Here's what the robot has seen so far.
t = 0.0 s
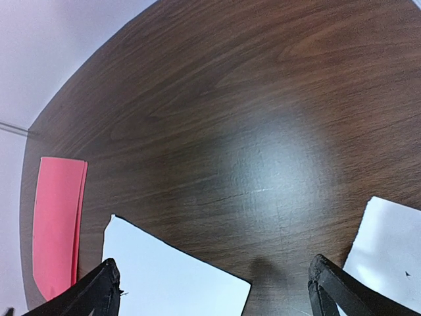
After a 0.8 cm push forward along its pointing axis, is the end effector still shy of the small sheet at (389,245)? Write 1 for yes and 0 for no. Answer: 1
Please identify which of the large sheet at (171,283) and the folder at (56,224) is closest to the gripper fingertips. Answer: It's the large sheet.
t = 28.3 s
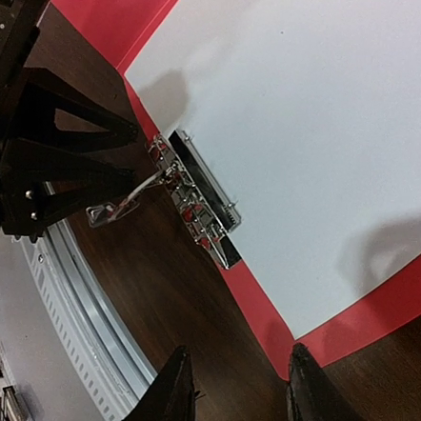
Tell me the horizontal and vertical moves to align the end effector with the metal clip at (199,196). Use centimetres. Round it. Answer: That's 2 cm left and 1 cm up.
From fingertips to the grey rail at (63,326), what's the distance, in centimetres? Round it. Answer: Close to 32 cm.
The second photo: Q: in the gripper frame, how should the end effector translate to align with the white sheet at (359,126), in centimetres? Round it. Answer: 5 cm right and 6 cm up in the gripper frame.
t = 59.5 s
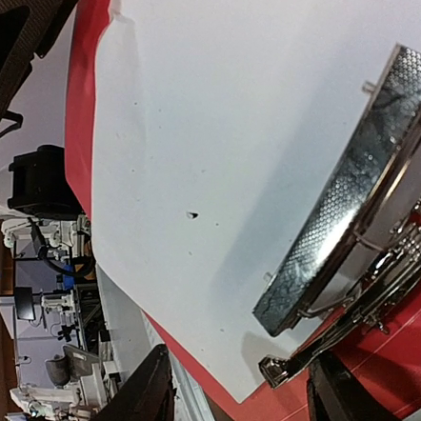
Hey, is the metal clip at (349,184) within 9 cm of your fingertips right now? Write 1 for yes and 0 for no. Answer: 1
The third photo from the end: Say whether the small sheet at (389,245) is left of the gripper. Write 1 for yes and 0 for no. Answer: 0
